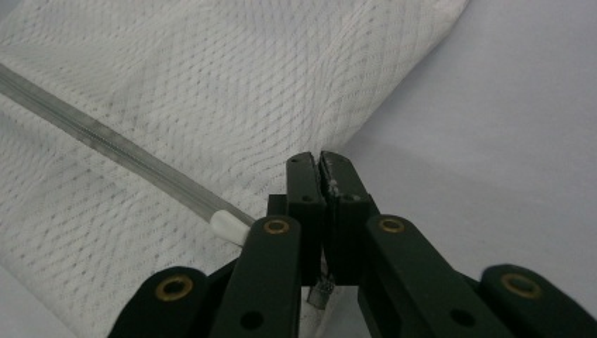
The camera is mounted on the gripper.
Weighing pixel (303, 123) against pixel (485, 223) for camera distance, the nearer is pixel (485, 223).
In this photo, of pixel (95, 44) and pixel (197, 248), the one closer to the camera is pixel (197, 248).
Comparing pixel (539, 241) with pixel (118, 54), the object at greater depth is pixel (118, 54).
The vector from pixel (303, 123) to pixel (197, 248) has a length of 0.071 metres.
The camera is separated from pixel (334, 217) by 0.077 metres.
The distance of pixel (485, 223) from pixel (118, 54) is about 0.216 metres.
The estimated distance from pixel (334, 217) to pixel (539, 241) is 0.083 metres.
